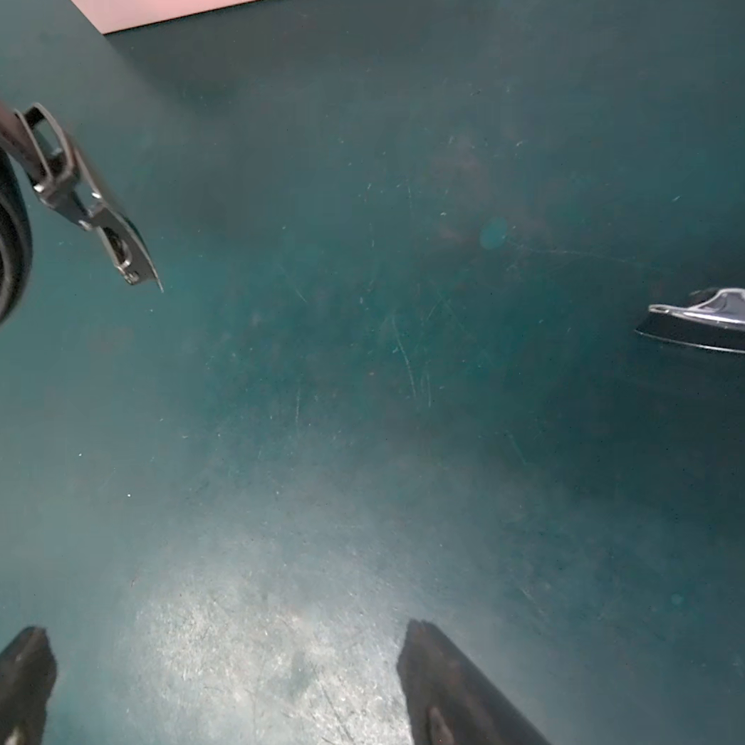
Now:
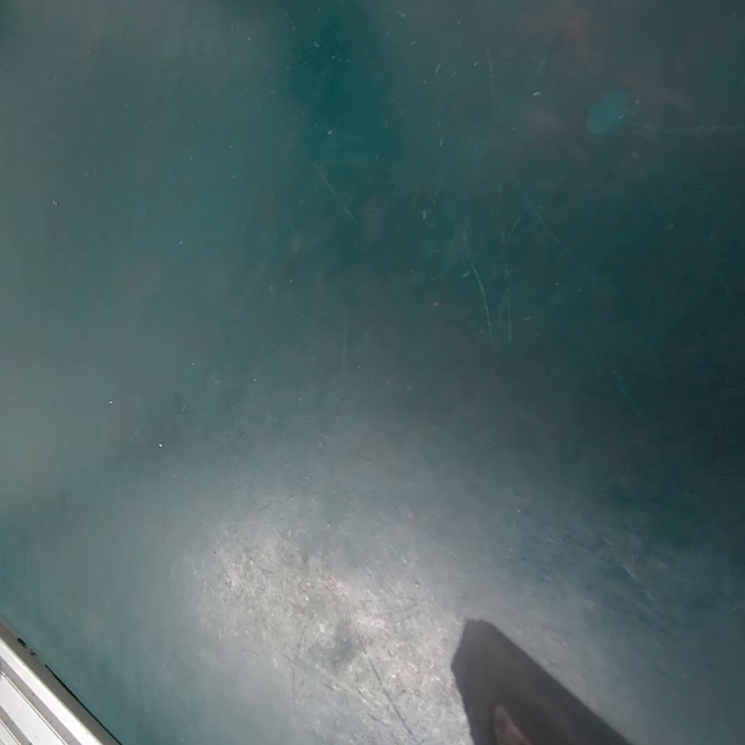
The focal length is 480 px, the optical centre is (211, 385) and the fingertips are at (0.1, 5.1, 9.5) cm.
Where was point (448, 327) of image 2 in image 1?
[382, 392]
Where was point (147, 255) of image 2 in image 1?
[118, 321]
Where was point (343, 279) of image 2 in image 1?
[296, 349]
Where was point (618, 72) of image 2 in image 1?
[500, 204]
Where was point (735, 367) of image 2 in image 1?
[589, 429]
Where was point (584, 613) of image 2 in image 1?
[494, 629]
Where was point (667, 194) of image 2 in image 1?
[537, 297]
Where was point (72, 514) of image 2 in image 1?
[34, 566]
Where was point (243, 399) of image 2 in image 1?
[209, 453]
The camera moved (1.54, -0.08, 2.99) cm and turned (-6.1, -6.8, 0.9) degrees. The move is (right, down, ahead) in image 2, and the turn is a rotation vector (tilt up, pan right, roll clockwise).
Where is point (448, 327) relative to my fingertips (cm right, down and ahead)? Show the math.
Match in image 1: (382, 392)
Lens distortion: small, but non-square pixels can throw off triangulation
Depth ≈ 20.0 cm
Right of the camera = (x - centre x) * depth / focal length = (448 - 211) * 20.0 / 480 = 9.9 cm
Down from the camera = (y - centre y) * depth / focal length = (327 - 385) * 20.0 / 480 = -2.4 cm
From the fingertips = (right, down, depth) - fingertips = (9.9, -2.4, 20.0) - (0.1, 5.1, 9.5) = (9.8, -7.5, 10.5) cm
Would the fingertips close on that exact spot? no
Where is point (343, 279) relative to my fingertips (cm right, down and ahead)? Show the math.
Match in image 1: (296, 349)
Lens distortion: small, but non-square pixels can throw off triangulation
Depth ≈ 22.9 cm
Right of the camera ≈ 6.3 cm
Down from the camera ≈ -4.7 cm
From the fingertips = (right, down, depth) - fingertips = (6.3, -4.7, 22.9) - (0.1, 5.1, 9.5) = (6.2, -9.8, 13.4) cm
Would the fingertips close on that exact spot? no
